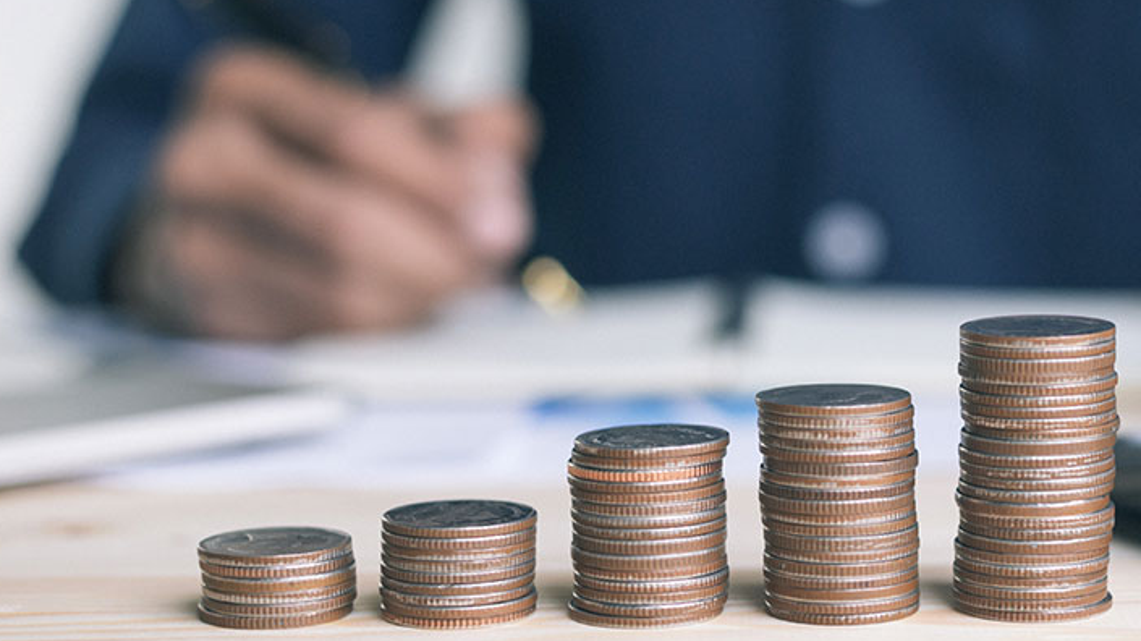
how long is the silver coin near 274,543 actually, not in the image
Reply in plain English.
Somewhere around 2.3 cm.
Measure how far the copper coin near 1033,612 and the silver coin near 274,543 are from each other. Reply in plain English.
Somewhere around 11.3 cm.
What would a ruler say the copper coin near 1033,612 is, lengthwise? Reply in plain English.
Roughly 2.3 cm.
